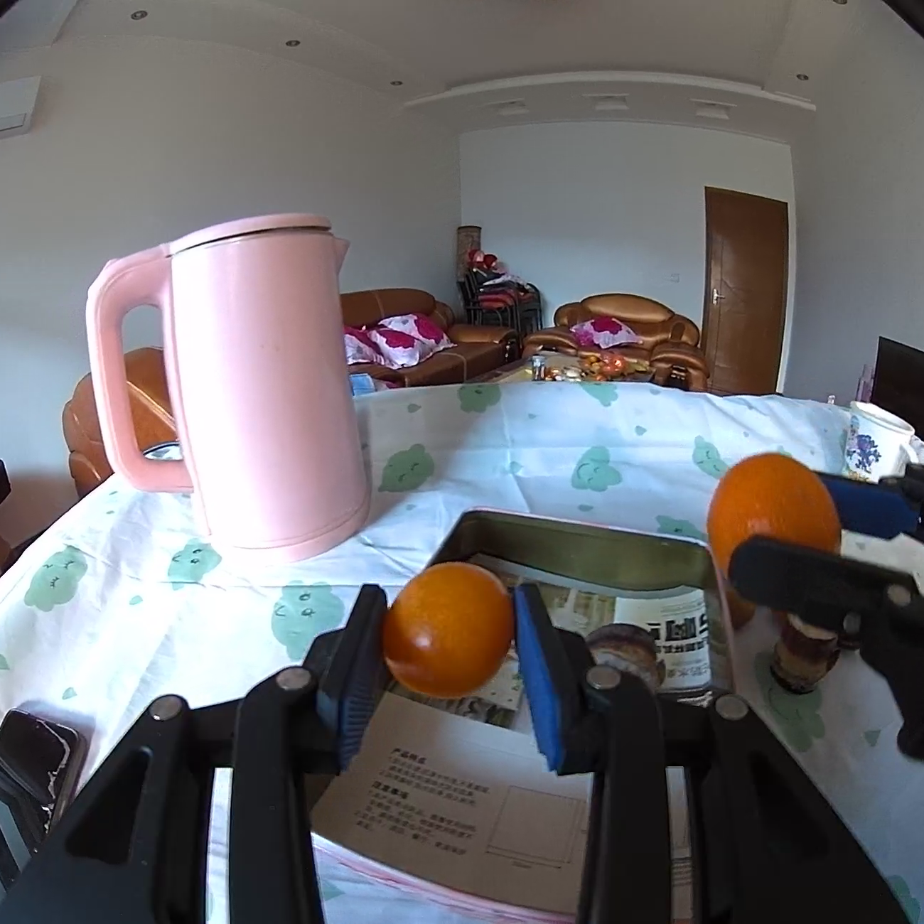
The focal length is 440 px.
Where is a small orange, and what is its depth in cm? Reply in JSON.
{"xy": [447, 627], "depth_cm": 10.4}
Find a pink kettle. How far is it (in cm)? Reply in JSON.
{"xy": [246, 293], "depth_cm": 21.6}
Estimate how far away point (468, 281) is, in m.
3.971
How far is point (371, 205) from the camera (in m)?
2.999
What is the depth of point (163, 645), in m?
0.208
